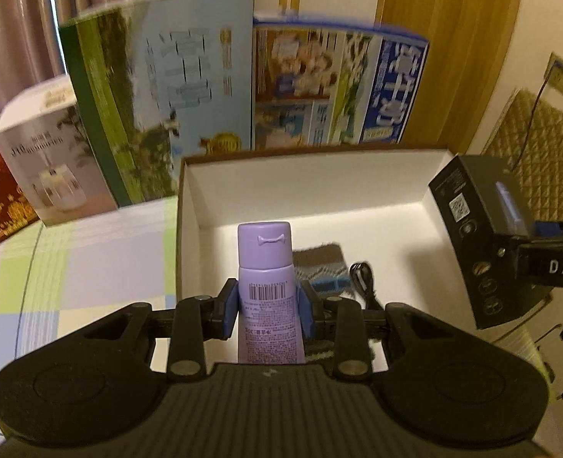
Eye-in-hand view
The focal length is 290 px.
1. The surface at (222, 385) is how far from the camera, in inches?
2.2 in
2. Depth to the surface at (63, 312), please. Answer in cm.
26.1 cm
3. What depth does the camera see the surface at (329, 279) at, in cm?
29.8 cm
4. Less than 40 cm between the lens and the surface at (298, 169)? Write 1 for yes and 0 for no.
1
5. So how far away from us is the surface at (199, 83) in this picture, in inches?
10.8 in
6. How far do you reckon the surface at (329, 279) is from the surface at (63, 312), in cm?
31.9 cm
